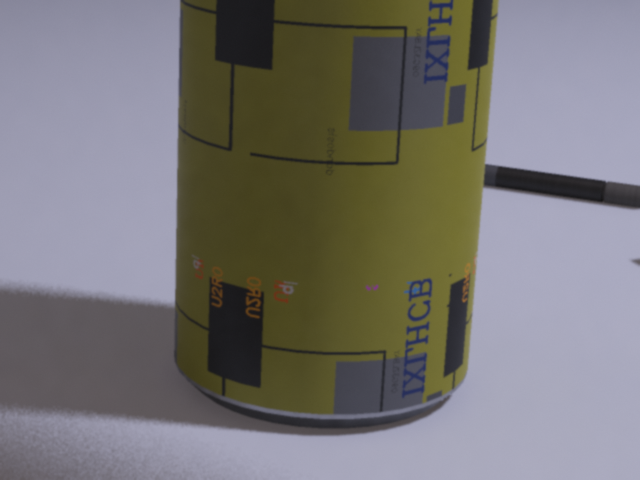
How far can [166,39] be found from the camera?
0.751 m

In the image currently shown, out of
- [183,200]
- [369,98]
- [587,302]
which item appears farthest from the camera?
[587,302]

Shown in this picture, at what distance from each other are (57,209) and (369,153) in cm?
18.8

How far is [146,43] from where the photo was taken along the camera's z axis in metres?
0.735

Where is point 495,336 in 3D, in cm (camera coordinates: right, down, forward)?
(4.3, 2.4, 34.3)

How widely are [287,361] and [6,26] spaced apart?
53.5 cm

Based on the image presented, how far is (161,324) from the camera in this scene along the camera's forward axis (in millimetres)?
340

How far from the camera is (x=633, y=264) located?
15.93 inches

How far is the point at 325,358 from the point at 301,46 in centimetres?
6.3

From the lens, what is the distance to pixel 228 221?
0.909 feet

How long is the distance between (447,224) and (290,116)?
0.133 feet

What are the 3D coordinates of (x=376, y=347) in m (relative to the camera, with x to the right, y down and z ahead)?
(0.011, 0.022, 0.279)

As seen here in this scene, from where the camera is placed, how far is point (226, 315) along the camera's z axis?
0.283m

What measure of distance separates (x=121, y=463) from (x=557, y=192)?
24.3 cm

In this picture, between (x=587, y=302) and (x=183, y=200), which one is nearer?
(x=183, y=200)

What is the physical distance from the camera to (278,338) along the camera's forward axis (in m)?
0.278

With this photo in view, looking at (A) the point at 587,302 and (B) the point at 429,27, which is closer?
(B) the point at 429,27

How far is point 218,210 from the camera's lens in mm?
278

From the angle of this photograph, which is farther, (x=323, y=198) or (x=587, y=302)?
(x=587, y=302)

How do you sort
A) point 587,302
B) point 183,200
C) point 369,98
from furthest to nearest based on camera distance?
point 587,302, point 183,200, point 369,98

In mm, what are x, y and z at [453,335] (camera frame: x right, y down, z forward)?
(28, 20, 292)

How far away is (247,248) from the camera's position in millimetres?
276

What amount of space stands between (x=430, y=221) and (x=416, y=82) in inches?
1.14
